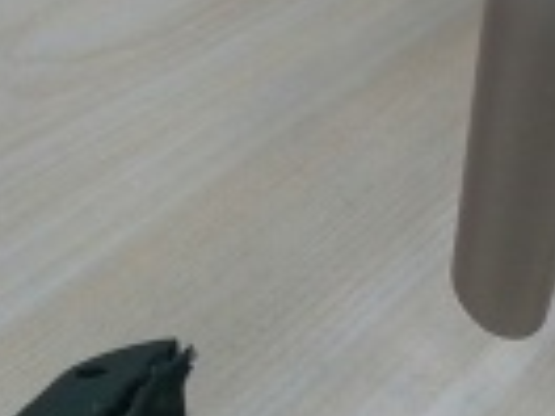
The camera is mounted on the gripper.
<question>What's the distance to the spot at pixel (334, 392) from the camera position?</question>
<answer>16.5 cm.</answer>
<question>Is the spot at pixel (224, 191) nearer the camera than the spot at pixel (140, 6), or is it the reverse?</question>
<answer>The spot at pixel (224, 191).</answer>
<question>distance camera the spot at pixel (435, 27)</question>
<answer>24.0 cm.</answer>
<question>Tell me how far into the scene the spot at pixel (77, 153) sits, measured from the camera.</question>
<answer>21.6 cm.</answer>
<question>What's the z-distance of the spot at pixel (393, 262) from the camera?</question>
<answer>18.5 cm.</answer>
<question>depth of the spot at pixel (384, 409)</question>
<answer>16.1 cm.</answer>
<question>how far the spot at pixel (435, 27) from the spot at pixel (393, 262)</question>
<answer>8.2 cm.</answer>
